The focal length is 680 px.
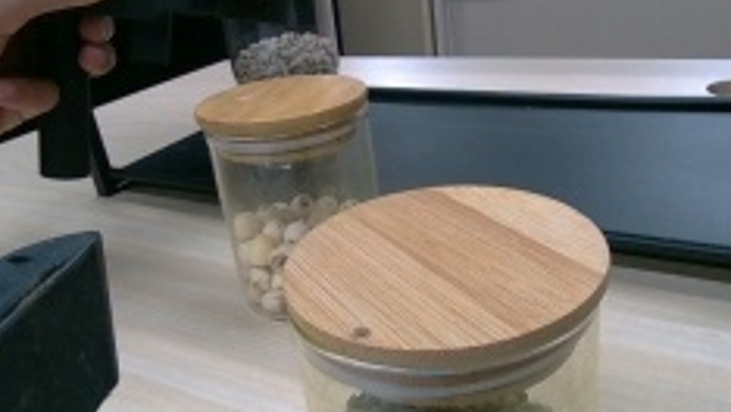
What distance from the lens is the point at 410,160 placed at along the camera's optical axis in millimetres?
448

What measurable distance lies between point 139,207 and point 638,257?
298mm

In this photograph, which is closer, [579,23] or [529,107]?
[529,107]

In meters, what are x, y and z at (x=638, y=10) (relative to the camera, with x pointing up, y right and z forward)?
(0.543, 0.761, 1.884)

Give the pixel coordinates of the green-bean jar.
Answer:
[448,382]

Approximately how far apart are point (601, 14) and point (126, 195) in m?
1.780

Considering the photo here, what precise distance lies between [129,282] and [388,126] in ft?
0.792

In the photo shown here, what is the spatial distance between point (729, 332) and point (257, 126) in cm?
19.7

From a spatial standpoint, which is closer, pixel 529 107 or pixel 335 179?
pixel 335 179

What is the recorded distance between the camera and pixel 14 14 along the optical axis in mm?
297

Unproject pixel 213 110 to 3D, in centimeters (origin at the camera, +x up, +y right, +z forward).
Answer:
(4.0, -6.3, 28.4)

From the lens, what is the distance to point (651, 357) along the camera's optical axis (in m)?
0.247

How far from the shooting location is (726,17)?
1768 millimetres

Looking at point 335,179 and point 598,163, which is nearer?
point 335,179

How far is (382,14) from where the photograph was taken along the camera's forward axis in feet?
7.491

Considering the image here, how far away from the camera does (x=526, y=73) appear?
2.138 ft

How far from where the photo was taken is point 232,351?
0.915ft

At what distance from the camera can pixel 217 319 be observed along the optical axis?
300mm
